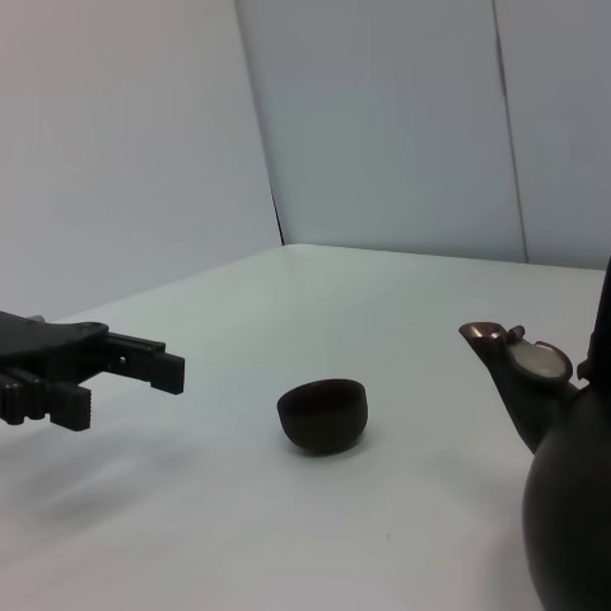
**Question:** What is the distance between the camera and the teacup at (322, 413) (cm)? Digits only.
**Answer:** 42.3

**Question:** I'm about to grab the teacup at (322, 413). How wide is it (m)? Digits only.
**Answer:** 0.048

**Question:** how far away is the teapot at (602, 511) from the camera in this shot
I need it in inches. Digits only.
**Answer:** 8.1

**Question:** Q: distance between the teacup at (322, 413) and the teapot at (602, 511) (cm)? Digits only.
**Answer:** 22.6

